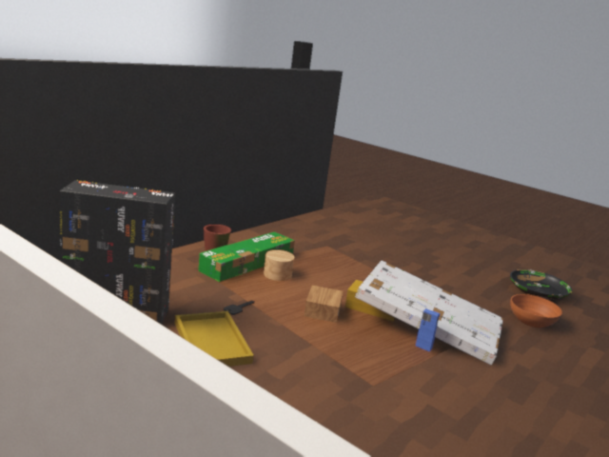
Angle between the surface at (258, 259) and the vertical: 0 degrees
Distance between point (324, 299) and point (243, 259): 17.7 cm
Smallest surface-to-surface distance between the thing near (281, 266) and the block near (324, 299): 7.7 cm
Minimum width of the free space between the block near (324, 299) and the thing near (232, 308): 8.1 cm
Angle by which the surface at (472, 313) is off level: 11 degrees
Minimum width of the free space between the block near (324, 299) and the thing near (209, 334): 11.8 cm
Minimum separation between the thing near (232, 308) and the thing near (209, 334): 1.3 cm
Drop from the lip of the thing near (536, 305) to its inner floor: 2.3 cm
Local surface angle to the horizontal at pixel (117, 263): 90 degrees
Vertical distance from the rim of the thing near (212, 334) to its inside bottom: 0.8 cm
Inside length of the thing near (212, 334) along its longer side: 11.1 cm
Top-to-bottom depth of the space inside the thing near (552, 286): 1.5 cm
